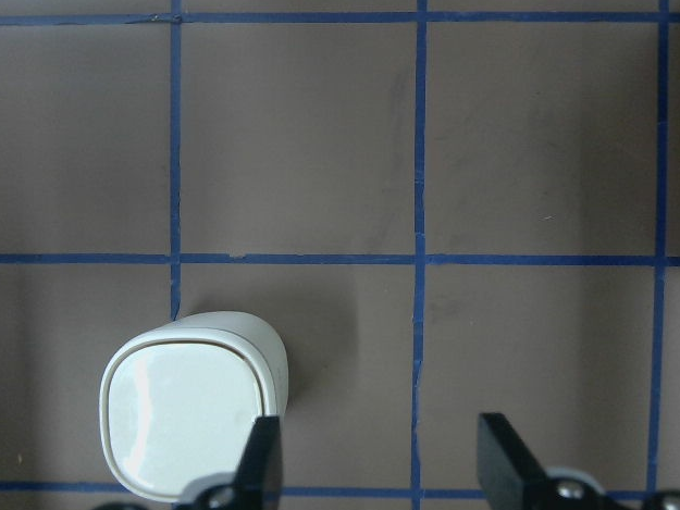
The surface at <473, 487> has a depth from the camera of 50.3 centimetres.
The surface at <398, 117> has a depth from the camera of 48.5 centimetres.
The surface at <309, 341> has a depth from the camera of 50.0 centimetres.
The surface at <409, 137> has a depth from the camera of 48.6 centimetres.
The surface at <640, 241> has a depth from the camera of 48.5 centimetres.
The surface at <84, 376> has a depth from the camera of 51.0 centimetres.
